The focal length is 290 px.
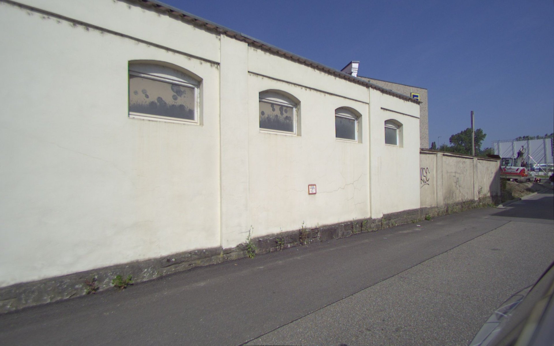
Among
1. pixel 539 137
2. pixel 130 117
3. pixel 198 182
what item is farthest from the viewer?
pixel 539 137

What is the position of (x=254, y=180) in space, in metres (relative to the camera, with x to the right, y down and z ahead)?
(-0.36, 0.21, 5.52)

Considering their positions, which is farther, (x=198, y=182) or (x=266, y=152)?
(x=266, y=152)

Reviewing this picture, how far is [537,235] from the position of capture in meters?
7.15

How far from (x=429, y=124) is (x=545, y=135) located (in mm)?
23255

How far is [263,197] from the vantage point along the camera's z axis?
5.61 meters

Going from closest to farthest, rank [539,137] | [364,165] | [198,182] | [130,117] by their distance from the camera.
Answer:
[130,117] < [198,182] < [364,165] < [539,137]

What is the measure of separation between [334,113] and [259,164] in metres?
2.64

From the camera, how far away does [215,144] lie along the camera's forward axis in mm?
4978

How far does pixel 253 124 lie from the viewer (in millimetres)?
5515

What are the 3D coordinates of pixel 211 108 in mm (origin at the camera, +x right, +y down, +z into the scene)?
(-1066, -1011, 4942)

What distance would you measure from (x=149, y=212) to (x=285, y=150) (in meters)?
2.93

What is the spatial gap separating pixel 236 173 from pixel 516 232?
7712 mm

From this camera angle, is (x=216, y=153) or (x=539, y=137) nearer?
(x=216, y=153)

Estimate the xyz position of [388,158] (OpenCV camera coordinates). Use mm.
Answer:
(3497, -334, 8675)

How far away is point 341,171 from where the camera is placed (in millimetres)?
7220

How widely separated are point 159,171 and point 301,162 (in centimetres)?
310

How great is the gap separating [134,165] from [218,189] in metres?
1.42

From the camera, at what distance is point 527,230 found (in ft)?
25.4

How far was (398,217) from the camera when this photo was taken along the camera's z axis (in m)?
8.83

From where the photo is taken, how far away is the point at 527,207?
540 inches

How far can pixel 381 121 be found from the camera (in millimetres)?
8301

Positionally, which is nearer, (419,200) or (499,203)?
(419,200)
